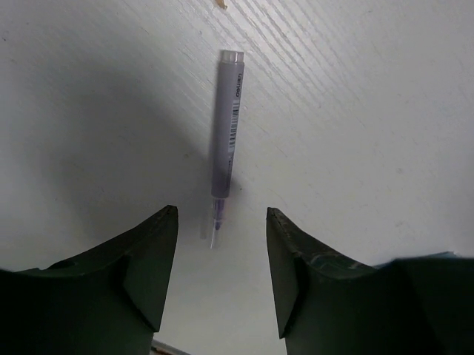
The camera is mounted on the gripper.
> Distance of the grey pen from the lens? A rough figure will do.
14cm
